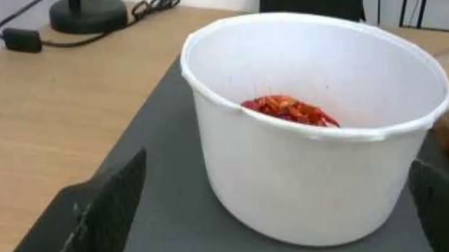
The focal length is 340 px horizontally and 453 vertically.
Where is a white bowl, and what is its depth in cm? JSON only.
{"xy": [305, 184], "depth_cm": 23.8}
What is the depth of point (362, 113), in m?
0.37
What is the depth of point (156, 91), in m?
0.46
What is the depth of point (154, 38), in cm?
63.0
